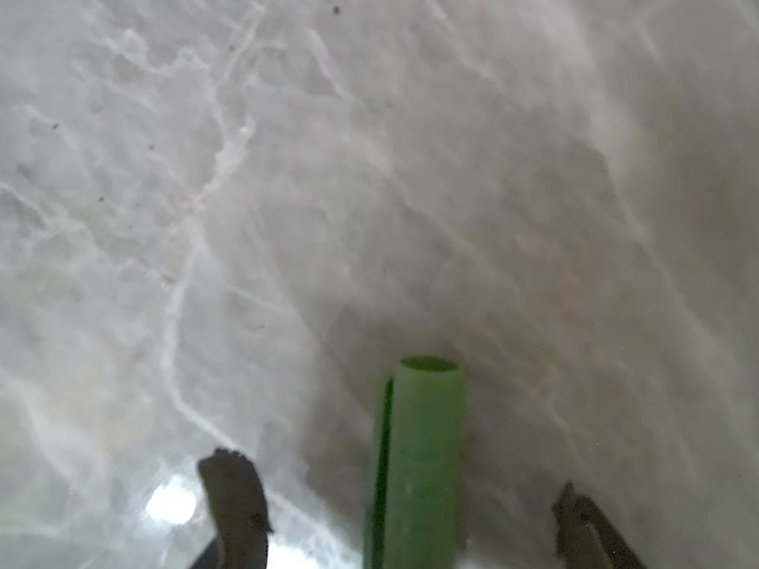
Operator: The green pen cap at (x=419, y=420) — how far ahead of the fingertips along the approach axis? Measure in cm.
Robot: 0.8 centimetres
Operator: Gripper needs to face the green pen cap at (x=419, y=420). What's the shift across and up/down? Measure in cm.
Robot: right 0.3 centimetres, up 1.7 centimetres
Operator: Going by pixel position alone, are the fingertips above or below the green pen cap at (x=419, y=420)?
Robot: below
